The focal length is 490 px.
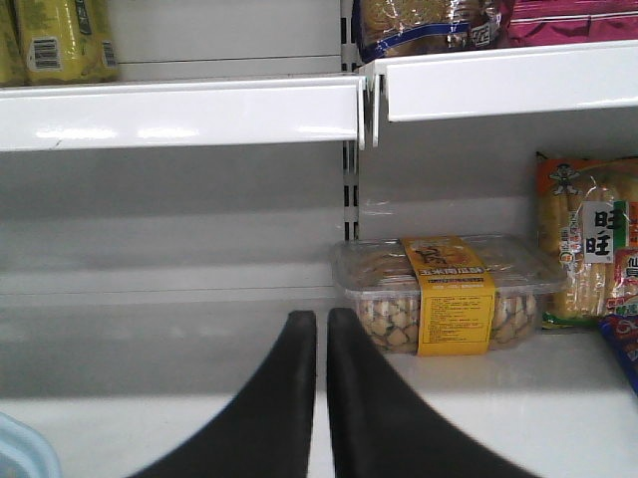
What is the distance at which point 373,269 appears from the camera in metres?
0.548

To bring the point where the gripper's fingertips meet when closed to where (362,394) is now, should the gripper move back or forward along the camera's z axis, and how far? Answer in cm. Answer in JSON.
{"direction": "back", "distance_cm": 4.1}

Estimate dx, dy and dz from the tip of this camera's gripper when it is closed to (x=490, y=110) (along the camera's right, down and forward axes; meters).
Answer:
(0.084, -0.086, 0.119)

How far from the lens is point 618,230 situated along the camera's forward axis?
0.558 meters

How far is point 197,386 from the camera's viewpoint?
20.06 inches

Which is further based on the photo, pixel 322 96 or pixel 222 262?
pixel 222 262

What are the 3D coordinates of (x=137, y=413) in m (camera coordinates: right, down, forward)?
(-0.174, 0.182, 0.476)

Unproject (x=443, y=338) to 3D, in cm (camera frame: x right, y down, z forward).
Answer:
(13.0, 11.9, 51.6)

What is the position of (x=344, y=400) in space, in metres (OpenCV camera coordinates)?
(0.004, 0.029, 0.080)

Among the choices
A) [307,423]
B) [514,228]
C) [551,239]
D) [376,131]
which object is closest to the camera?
[307,423]

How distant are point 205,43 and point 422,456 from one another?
587 mm

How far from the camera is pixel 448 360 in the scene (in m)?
0.524

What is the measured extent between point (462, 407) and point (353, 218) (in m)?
0.270

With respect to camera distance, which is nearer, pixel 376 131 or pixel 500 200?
pixel 376 131

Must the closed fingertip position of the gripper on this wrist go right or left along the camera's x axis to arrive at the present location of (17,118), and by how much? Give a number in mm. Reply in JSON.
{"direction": "left", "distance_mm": 160}

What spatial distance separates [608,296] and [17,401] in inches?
25.29

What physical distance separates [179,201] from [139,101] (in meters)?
0.395

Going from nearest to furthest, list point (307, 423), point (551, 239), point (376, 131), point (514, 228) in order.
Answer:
point (307, 423)
point (376, 131)
point (551, 239)
point (514, 228)

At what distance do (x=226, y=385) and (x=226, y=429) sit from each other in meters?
0.468

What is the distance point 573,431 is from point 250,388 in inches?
17.16

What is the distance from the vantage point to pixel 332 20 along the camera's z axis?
1.865ft

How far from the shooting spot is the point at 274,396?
0.257ft

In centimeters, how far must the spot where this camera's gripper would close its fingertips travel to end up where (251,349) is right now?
47.1

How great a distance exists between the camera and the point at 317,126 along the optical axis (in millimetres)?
257

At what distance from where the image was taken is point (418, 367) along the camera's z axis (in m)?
0.516

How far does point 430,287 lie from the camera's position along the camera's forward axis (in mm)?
491

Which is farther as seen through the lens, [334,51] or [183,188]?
[183,188]
